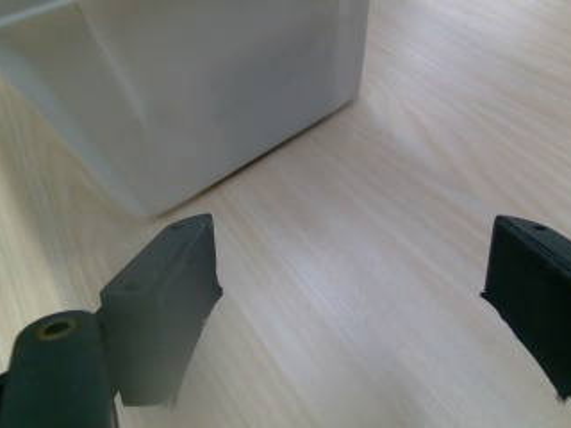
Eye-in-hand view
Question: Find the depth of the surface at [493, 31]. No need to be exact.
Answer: 0.28 meters

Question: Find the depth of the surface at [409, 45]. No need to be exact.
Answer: 0.28 meters

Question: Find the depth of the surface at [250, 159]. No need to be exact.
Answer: 0.23 meters

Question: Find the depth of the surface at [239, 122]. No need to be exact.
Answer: 0.20 meters

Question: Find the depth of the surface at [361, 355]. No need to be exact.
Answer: 0.17 meters

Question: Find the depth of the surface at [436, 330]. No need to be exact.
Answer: 0.17 meters

